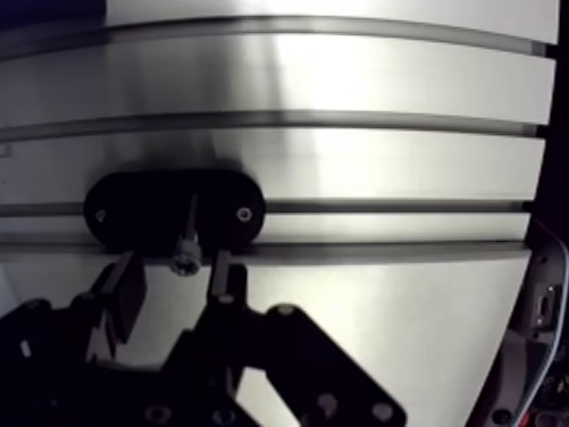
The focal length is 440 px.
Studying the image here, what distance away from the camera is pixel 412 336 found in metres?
0.273

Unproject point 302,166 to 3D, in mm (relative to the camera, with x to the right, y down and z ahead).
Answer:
(10, -25, 236)

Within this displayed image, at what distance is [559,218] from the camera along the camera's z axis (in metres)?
1.337

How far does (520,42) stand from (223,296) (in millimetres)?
217

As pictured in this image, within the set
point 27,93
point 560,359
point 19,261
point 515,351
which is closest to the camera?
point 27,93

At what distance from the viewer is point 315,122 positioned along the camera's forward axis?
230 mm

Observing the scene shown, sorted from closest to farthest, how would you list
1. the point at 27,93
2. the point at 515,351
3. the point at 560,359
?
the point at 27,93 < the point at 515,351 < the point at 560,359

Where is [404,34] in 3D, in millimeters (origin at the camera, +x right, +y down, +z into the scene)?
(65, -95, 212)

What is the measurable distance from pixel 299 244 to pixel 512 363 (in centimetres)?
19.8

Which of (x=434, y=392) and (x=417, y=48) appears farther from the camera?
(x=434, y=392)

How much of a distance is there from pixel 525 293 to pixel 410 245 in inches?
4.02

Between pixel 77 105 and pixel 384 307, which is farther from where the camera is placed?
pixel 384 307

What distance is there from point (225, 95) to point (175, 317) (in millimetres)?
137

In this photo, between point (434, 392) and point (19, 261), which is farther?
point (434, 392)

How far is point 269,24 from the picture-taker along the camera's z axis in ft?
0.681

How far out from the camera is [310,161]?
23.5 centimetres

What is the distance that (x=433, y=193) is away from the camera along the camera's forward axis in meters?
0.244

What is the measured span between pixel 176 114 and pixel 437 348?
0.226 metres

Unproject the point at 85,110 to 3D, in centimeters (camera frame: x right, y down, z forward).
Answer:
(-10.8, -5.7, 21.6)

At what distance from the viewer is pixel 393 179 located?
240 millimetres

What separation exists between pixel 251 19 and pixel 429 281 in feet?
0.597

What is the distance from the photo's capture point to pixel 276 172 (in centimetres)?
23.7

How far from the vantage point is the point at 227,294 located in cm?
14.3
